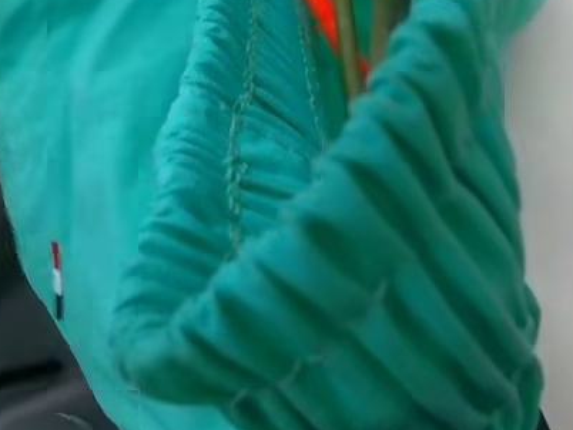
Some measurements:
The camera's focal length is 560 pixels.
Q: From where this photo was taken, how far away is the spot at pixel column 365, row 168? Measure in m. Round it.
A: 0.06 m
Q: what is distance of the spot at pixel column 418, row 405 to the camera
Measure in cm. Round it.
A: 6 cm
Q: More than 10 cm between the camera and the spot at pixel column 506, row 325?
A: No
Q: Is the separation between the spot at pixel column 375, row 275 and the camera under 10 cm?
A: Yes
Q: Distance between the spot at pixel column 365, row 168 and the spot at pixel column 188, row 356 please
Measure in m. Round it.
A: 0.03 m
